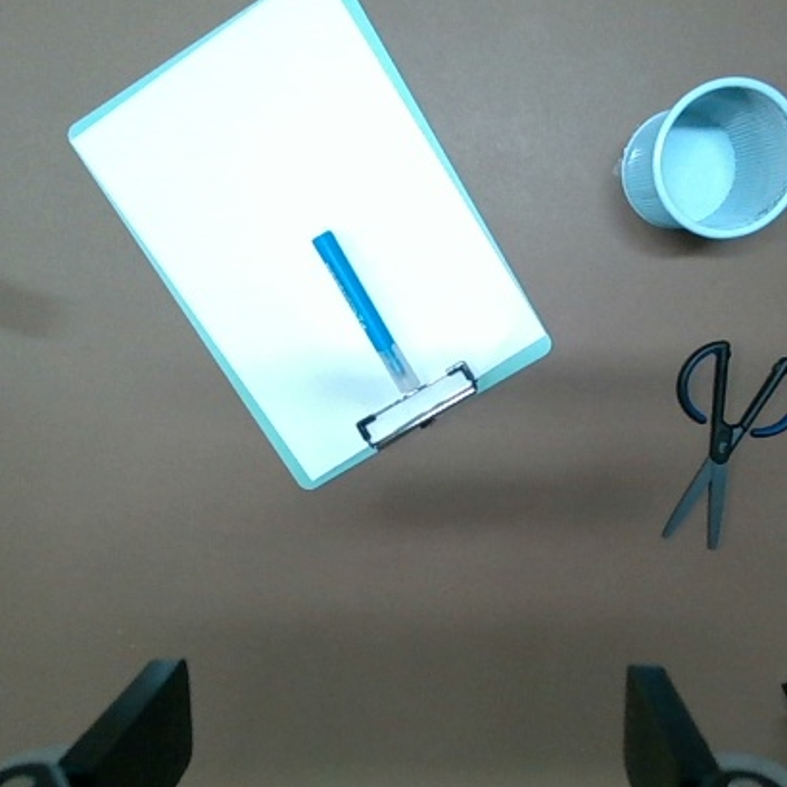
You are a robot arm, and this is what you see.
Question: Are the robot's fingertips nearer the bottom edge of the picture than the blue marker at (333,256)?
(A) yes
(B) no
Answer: A

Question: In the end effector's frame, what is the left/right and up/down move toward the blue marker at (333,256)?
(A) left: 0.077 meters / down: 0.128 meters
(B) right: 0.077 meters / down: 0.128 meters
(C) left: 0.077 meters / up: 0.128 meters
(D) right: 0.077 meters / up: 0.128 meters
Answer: C

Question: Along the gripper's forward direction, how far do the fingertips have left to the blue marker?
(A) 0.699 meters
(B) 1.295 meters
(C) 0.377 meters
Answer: C

